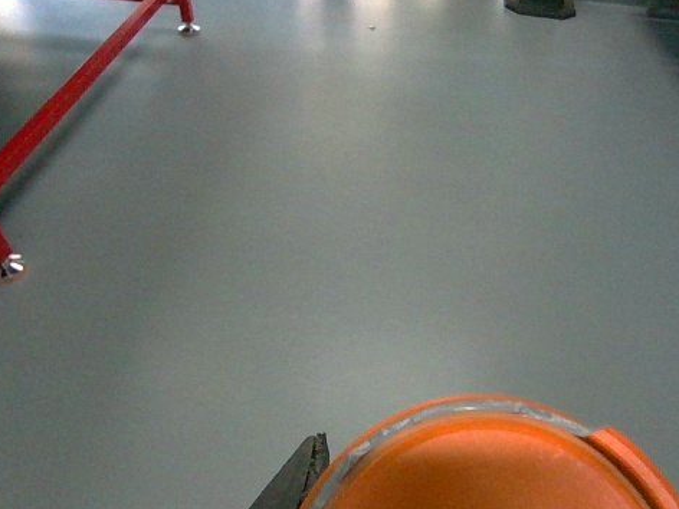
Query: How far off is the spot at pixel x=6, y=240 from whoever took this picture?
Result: roughly 56 in
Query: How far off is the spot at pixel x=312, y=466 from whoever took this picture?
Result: roughly 3 in
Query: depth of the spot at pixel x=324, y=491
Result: roughly 3 in
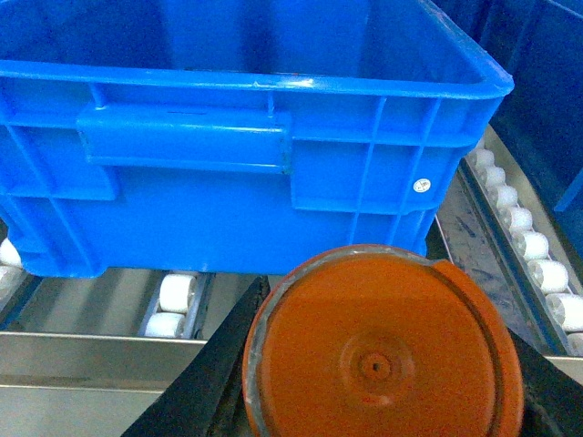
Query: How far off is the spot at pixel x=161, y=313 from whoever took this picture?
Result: roughly 11 in
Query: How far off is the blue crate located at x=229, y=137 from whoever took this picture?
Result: roughly 7 in
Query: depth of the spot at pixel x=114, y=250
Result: roughly 10 in
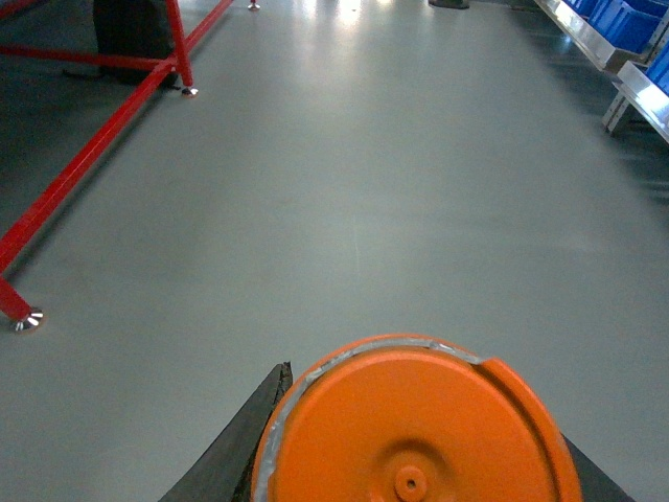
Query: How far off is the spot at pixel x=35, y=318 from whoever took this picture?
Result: roughly 46 in
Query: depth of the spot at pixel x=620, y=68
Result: roughly 81 in
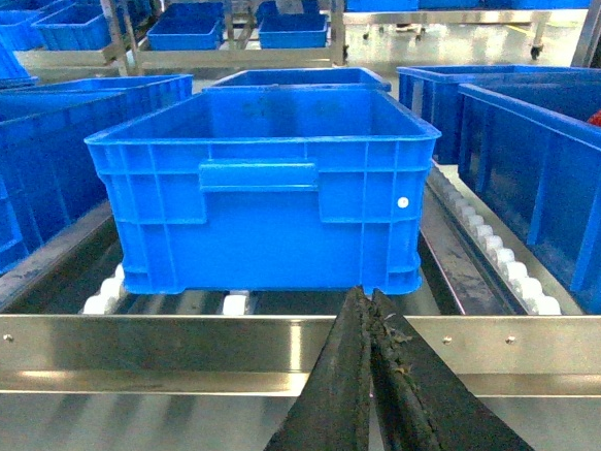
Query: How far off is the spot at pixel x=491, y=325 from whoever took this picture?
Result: roughly 14 in
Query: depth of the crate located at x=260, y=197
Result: roughly 14 in
